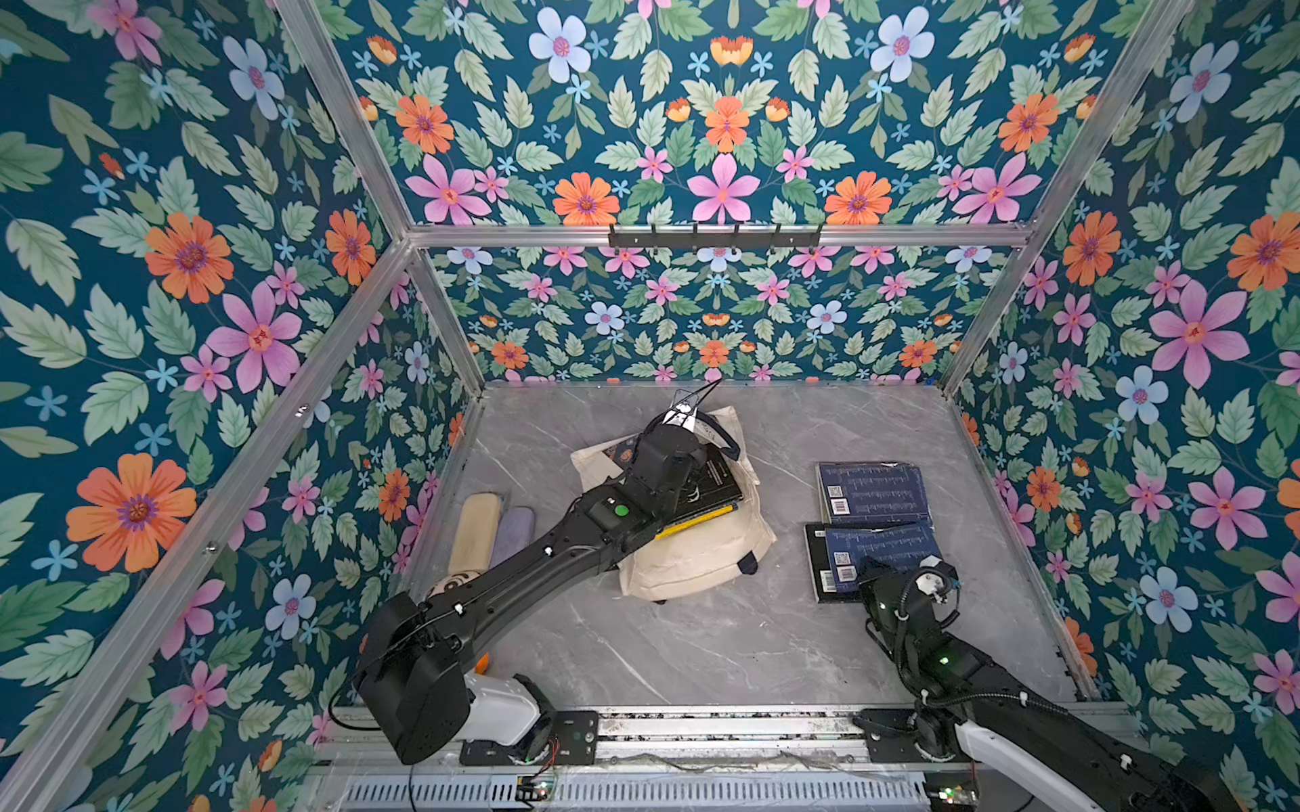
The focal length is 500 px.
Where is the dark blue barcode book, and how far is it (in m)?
(881, 491), 0.972 m
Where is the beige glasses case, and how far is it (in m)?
(479, 520), 0.954 m
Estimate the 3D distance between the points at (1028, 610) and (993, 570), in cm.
8.1
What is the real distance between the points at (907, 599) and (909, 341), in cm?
71.6
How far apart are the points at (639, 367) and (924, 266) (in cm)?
66.5
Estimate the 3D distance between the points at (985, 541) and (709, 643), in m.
0.573
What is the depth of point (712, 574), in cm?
90.8
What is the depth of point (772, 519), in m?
0.989
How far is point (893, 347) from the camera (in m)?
1.182
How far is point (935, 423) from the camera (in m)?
1.160
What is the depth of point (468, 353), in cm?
117.6
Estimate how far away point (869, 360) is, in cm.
121.8
